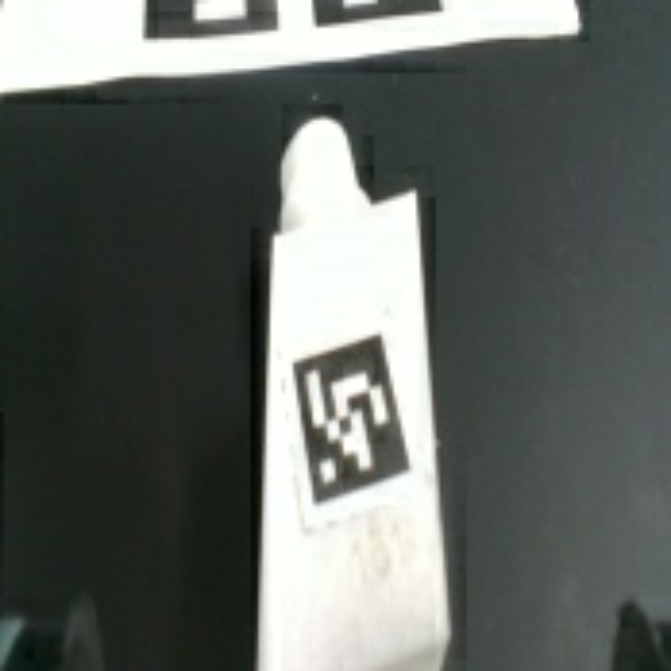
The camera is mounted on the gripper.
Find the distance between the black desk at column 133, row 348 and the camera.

roughly 17.2 cm

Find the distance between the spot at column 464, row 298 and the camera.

roughly 18.3 cm

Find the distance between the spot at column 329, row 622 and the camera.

roughly 10.8 cm

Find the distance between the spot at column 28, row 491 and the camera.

roughly 15.5 cm

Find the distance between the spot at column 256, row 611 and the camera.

roughly 14.6 cm

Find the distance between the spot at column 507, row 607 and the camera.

roughly 14.9 cm

